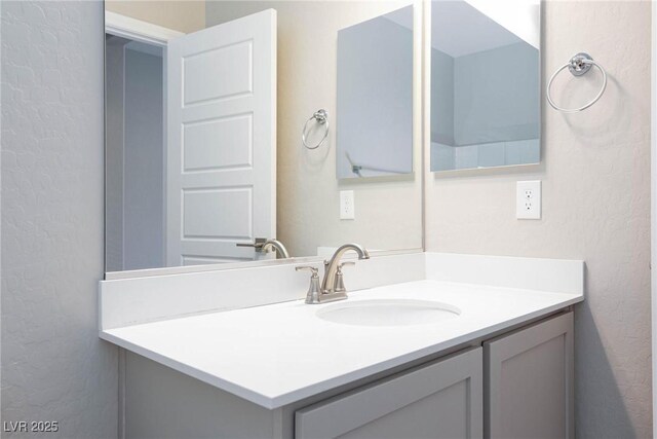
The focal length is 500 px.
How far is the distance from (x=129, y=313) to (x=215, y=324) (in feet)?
0.58

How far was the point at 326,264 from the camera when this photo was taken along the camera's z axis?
4.66ft

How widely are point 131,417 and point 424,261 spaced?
1123 mm

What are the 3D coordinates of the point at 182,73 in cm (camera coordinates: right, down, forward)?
(-33, -33, 112)

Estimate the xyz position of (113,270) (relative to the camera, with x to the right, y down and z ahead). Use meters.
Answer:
(-0.45, 0.11, 1.04)

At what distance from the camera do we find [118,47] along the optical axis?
105 centimetres

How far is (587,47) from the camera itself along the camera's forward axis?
145cm

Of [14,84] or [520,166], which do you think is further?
[520,166]

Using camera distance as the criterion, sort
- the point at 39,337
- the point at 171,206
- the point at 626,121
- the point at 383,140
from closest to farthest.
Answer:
the point at 39,337, the point at 171,206, the point at 626,121, the point at 383,140

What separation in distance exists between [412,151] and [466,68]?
340mm

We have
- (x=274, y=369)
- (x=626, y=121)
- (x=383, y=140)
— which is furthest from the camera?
(x=383, y=140)

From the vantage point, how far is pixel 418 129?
1.85m

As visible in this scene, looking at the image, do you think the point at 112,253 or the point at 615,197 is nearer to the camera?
the point at 112,253

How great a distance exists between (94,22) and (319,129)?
2.16 feet

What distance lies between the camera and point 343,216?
5.24 feet

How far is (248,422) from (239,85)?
79cm

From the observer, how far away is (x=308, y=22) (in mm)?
1470

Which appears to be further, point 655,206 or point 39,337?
point 655,206

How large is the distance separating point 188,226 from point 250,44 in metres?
0.50

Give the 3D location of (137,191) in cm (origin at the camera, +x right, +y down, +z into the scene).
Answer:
(-41, -6, 107)

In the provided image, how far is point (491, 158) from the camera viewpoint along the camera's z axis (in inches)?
65.2

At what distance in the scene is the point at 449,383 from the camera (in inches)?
39.5

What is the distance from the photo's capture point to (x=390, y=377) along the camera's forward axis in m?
0.89
